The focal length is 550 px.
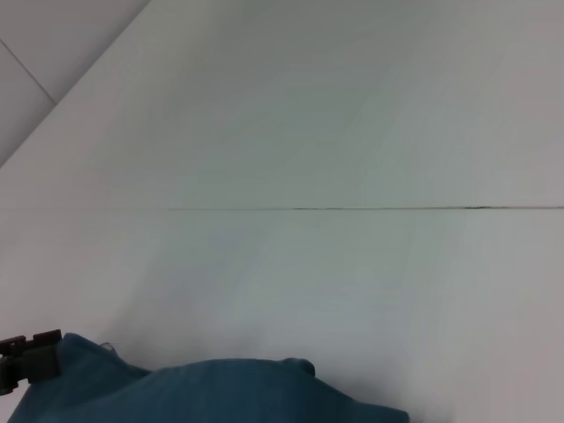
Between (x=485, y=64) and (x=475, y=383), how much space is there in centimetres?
29.5

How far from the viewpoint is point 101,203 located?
0.617m

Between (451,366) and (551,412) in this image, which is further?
(451,366)

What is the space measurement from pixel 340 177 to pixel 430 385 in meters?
0.203

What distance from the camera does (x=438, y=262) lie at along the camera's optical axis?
1.170 ft

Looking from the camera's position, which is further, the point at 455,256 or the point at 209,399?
the point at 455,256

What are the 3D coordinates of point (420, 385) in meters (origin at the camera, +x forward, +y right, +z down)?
(0.305, 0.077, 0.096)

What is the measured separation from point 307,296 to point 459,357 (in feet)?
0.380

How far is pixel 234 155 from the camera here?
56.0cm

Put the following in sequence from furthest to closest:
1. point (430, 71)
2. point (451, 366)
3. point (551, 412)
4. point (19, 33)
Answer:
1. point (19, 33)
2. point (430, 71)
3. point (451, 366)
4. point (551, 412)

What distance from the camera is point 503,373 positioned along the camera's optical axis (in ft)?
0.949

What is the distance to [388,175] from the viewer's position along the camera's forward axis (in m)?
0.435

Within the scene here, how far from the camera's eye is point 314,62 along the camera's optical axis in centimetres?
61.7

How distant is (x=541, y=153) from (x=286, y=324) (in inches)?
8.34

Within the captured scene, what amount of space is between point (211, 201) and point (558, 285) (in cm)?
30.9

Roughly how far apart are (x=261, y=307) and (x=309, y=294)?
1.49 inches

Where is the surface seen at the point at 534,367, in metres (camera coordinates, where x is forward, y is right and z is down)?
(0.284, 0.130, 0.080)

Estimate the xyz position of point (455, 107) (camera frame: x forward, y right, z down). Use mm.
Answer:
(455, 143, -85)

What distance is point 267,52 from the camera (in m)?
0.686

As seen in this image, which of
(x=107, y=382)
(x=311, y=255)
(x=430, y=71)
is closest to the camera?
(x=107, y=382)

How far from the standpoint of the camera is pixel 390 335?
335 millimetres

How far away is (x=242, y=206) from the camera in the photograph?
0.493 meters

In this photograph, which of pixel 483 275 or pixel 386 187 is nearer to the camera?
pixel 483 275
